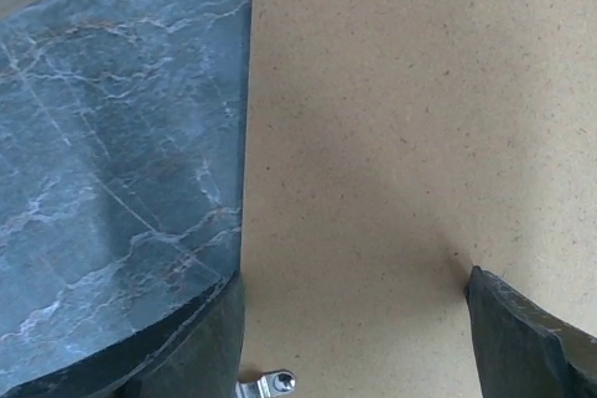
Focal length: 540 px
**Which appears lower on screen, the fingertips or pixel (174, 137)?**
The fingertips.

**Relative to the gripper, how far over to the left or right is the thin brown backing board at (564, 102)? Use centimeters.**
Right by 5.8 centimeters.

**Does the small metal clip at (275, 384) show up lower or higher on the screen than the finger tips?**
Lower.

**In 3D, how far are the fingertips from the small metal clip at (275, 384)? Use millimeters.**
40 millimeters.

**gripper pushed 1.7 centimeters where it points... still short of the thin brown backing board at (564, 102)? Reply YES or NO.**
YES.

